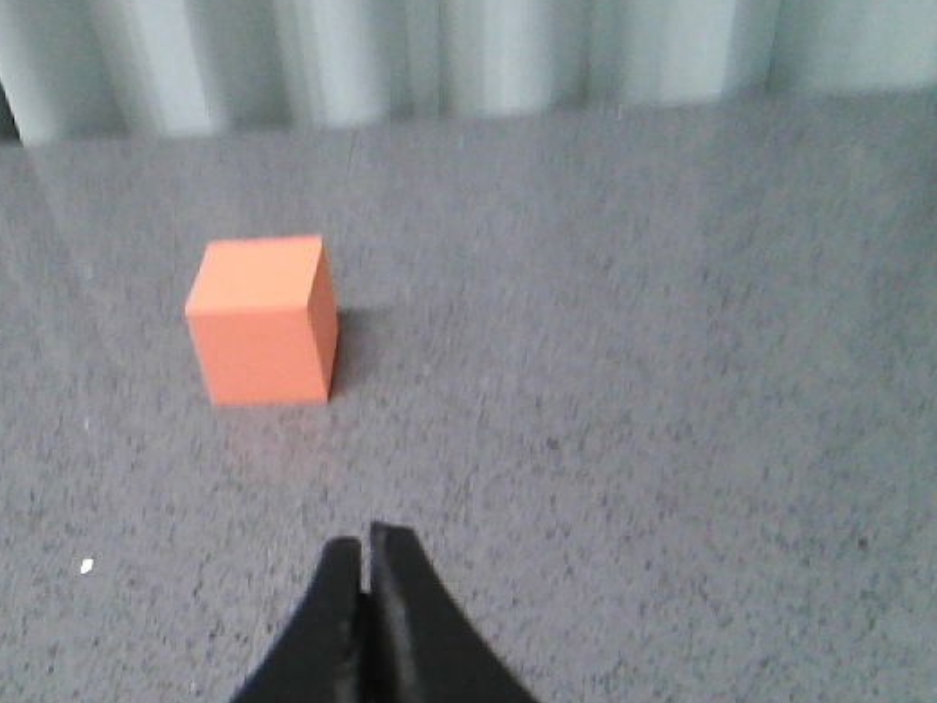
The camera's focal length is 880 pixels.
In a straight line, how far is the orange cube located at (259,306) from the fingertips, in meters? 0.304
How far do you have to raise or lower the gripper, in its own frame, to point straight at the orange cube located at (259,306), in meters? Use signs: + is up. -0.052
